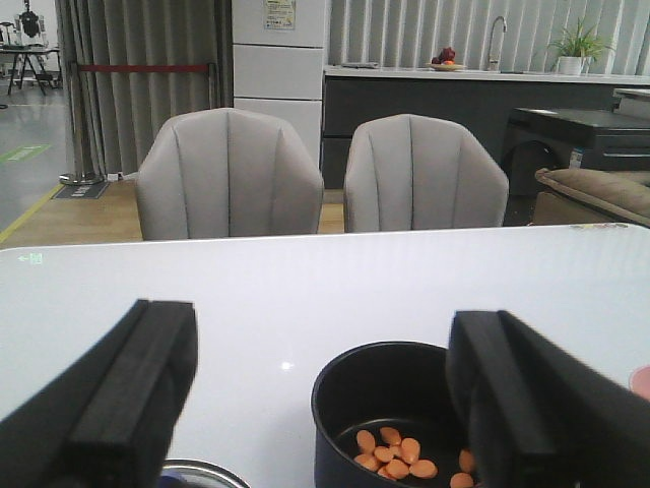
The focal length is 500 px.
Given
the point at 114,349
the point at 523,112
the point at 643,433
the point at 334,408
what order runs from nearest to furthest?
the point at 643,433, the point at 114,349, the point at 334,408, the point at 523,112

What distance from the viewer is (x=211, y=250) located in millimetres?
873

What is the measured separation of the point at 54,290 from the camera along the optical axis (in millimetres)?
713

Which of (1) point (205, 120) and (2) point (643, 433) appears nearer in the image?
(2) point (643, 433)

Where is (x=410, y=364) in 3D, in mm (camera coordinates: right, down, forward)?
(79, 134, 466)

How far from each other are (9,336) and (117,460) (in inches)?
25.52

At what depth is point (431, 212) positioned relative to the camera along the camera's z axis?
144.6cm

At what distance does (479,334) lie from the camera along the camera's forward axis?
3.76 inches

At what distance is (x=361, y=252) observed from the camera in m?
0.893

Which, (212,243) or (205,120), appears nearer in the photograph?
(212,243)

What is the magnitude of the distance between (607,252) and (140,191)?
3.375ft

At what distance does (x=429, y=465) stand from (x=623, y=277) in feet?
1.961

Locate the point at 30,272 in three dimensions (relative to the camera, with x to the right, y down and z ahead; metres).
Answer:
(-0.445, 0.078, 0.759)

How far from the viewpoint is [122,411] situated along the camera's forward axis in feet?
0.243

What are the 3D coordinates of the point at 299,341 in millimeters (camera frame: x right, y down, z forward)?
(-33, 149, 622)

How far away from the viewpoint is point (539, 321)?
0.695 metres

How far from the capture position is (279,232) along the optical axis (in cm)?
136.0

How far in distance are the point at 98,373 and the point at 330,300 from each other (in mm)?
652

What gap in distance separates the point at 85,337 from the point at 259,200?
78.9cm

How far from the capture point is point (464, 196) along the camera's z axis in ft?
4.646

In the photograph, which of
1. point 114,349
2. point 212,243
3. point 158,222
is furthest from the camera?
point 158,222

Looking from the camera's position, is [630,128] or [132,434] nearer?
[132,434]

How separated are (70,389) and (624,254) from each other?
1.054m
